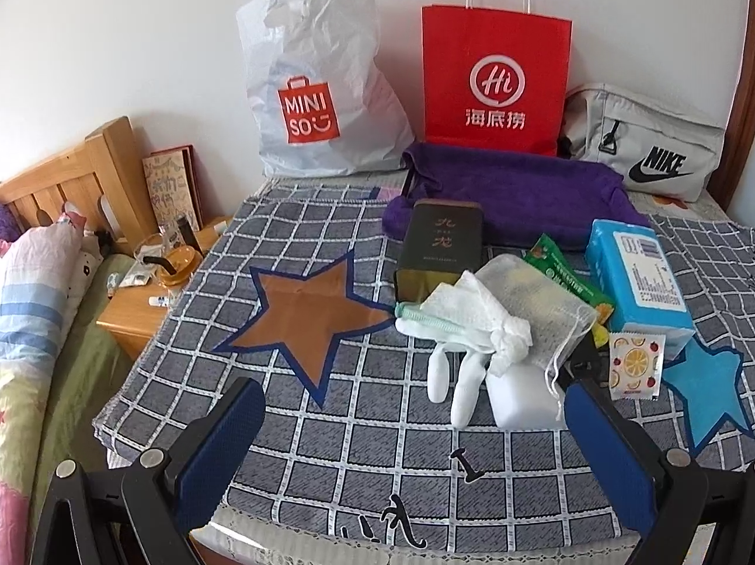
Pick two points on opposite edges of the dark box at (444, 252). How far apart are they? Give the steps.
Actual span ≈ 7.8 cm
Edges: (401, 249), (485, 255)
Span in pixels = √((485 − 401)² + (255 − 249)²) = 84 px
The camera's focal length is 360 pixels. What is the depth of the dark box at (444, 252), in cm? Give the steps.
Distance from the camera = focal length × actual span ÷ span in pixels = 360 × 7.8 ÷ 84 = 33.4 cm
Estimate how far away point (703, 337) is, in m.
0.318
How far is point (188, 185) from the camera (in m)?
0.709
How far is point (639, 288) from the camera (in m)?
0.301
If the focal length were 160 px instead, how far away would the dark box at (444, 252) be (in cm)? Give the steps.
Distance from the camera = focal length × actual span ÷ span in pixels = 160 × 7.8 ÷ 84 = 14.9 cm
